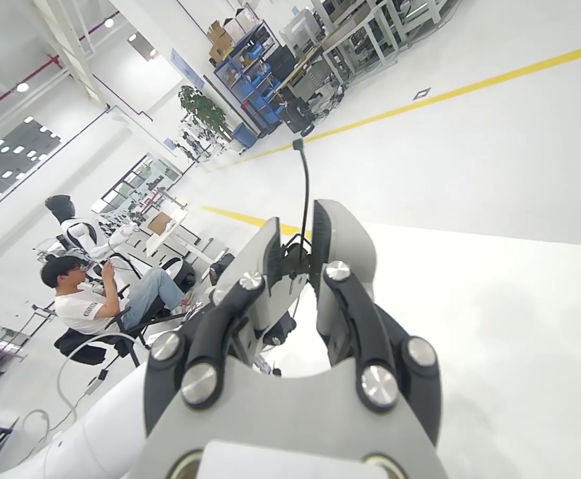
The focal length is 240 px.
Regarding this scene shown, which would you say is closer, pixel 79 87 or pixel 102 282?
pixel 102 282

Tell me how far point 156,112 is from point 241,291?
7.374 metres

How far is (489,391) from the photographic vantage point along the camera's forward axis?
0.292 metres

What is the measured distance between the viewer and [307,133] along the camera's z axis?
3.445 meters

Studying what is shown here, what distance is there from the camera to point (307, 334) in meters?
0.501

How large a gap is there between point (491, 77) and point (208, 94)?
5009 mm

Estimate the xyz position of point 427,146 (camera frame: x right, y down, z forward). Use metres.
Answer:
(0.988, -0.676, 1.622)

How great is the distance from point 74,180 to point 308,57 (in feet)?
19.102

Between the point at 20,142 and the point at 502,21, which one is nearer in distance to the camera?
the point at 502,21

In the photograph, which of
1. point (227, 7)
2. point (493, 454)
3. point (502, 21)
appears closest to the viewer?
point (493, 454)

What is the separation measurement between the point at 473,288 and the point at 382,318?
375 mm

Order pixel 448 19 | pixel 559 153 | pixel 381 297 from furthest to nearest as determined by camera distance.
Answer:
pixel 448 19, pixel 559 153, pixel 381 297

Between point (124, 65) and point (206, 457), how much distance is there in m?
7.934

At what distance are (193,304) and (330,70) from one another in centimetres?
386.6

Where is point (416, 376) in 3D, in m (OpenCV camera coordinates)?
(0.033, 0.036, 0.066)

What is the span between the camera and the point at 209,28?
4.171 meters

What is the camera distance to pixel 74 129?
559.0 centimetres

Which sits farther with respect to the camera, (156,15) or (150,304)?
(156,15)

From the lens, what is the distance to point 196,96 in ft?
15.916

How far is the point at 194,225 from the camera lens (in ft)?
14.062

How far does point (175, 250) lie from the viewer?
3112 mm

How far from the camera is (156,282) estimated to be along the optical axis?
219.4 cm

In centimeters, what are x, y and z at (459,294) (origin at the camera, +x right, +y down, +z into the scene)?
(26.0, 8.1, 37.0)
